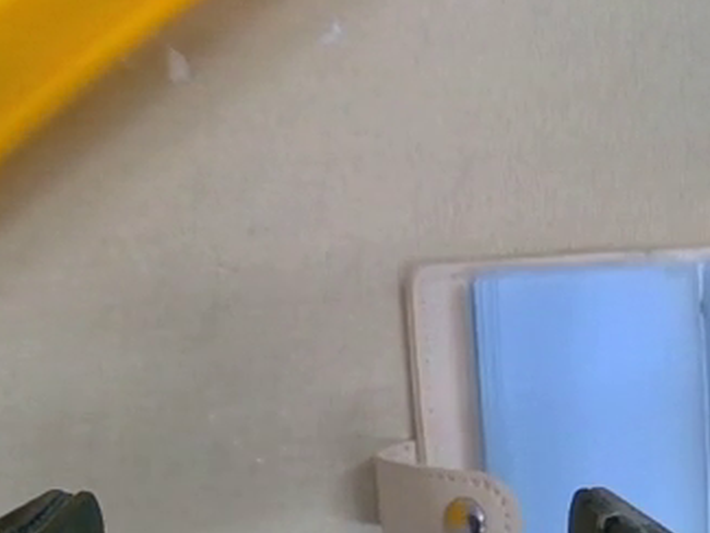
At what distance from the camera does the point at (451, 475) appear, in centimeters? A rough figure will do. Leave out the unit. 19
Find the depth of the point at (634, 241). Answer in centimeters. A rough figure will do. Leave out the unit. 25
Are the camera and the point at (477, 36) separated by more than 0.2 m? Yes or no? Yes.
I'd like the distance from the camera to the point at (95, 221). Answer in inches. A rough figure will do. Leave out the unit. 8
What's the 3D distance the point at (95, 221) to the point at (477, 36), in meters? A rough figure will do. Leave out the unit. 0.10
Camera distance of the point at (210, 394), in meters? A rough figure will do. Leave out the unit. 0.21
